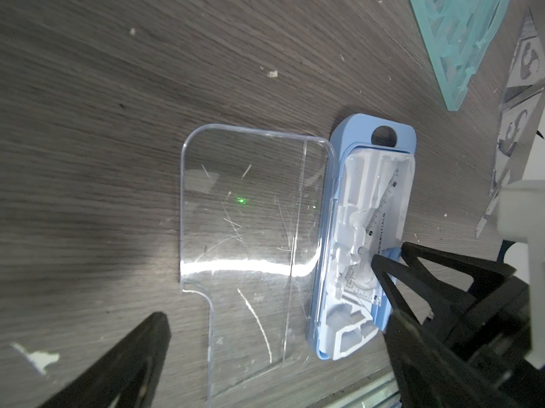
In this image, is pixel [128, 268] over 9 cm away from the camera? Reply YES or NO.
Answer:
YES.
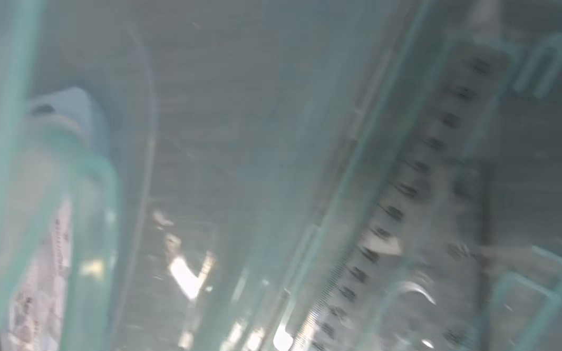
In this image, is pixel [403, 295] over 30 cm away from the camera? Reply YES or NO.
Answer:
NO.
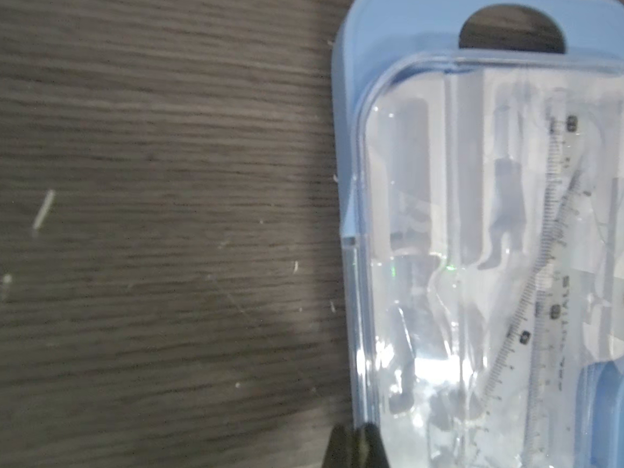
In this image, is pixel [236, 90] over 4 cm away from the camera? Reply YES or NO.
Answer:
YES.
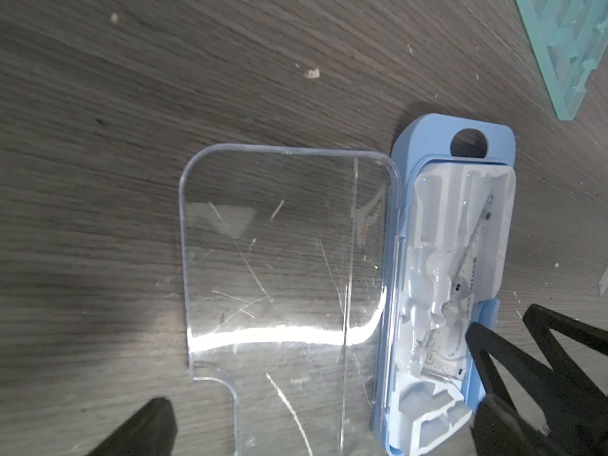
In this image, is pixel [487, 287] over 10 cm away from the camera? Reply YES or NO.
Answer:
YES.
